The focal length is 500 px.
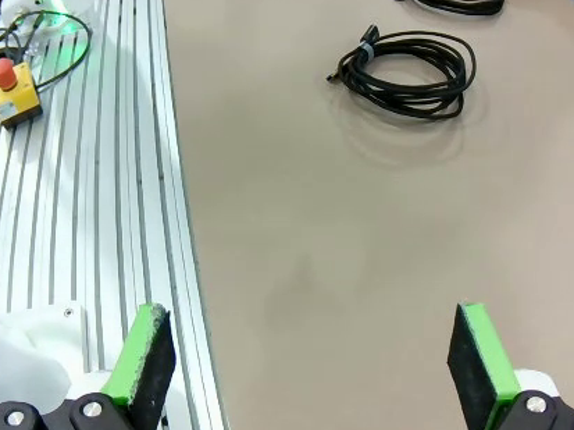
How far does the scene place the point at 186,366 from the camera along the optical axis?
492 millimetres

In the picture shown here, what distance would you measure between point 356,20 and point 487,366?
56.1 cm

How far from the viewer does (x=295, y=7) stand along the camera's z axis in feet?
2.022

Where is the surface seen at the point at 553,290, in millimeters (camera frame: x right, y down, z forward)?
(212, 61, 359)

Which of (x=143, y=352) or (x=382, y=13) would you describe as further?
(x=382, y=13)

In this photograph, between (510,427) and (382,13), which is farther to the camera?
(382,13)

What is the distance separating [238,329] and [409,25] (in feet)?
1.408

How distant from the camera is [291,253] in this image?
396mm

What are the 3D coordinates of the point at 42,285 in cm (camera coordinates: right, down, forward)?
(-29.5, 8.8, 55.6)

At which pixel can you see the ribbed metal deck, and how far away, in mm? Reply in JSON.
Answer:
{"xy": [124, 169], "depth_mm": 659}

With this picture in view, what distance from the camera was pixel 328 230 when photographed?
0.407 metres

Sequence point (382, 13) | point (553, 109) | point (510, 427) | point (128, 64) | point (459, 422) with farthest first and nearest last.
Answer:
point (128, 64), point (382, 13), point (553, 109), point (459, 422), point (510, 427)

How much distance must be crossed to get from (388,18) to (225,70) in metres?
0.219

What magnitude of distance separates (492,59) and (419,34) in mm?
93

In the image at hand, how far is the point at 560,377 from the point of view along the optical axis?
31.6cm

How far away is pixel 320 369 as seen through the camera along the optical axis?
0.338 metres

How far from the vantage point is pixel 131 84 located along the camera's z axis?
77.2cm

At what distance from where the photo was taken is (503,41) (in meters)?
0.557
